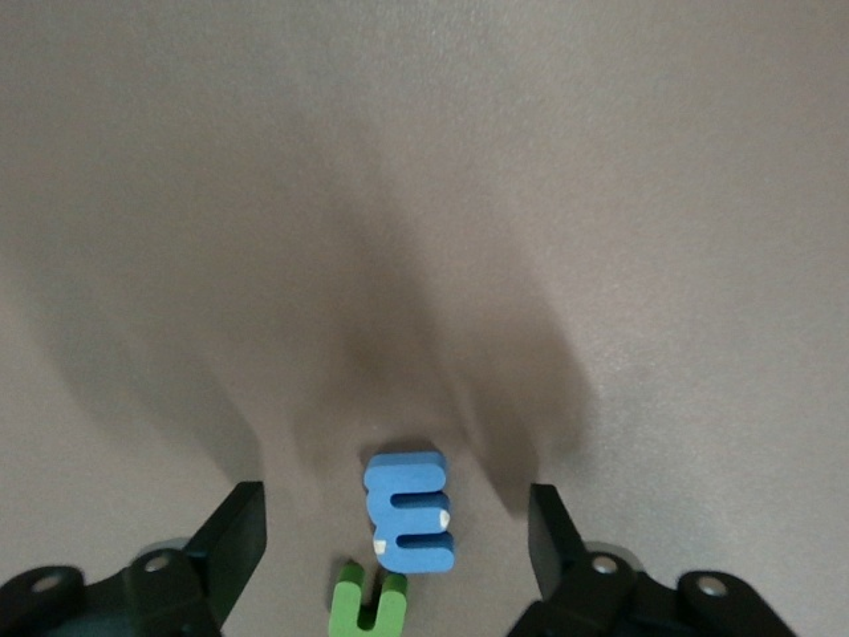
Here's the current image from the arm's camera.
The gripper-frame move from the fingertips to the green letter at <345, 616> is 0.02 meters to the left, 0.03 meters down and 0.01 meters back.
